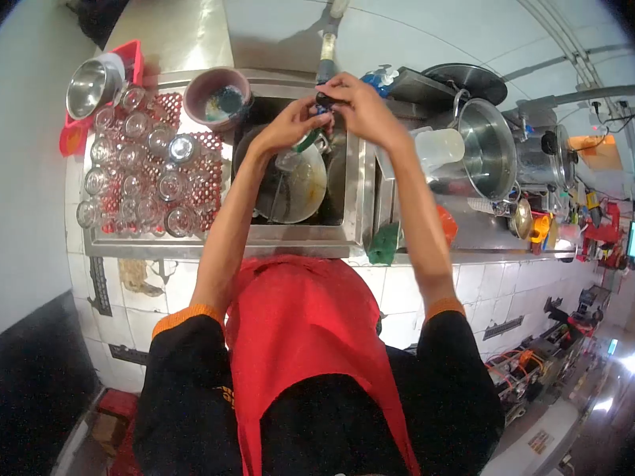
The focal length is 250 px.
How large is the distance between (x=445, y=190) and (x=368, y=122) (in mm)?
602

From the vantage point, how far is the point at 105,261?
50.38 inches

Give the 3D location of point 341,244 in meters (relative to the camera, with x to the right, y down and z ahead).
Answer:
(0.076, 0.021, 0.769)

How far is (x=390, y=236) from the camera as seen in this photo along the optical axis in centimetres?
72.4

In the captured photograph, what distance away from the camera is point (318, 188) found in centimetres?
94.2

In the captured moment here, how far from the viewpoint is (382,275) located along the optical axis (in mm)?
1773

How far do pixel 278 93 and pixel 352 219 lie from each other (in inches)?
18.49

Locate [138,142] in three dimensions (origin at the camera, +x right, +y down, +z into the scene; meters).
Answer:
(-0.451, -0.244, 0.461)

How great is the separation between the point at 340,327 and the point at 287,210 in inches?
26.33

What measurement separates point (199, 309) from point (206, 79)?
0.593 metres

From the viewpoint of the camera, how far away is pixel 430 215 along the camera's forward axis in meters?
0.356

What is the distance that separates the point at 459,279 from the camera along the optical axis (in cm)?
203.2

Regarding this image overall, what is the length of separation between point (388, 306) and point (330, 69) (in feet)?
5.796

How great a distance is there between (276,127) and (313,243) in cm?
43.0

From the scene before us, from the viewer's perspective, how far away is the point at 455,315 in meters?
0.345

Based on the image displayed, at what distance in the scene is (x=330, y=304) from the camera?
40.8 centimetres

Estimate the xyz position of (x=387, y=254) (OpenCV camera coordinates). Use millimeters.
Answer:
(214, 50, 731)

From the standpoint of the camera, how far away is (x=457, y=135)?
483 mm
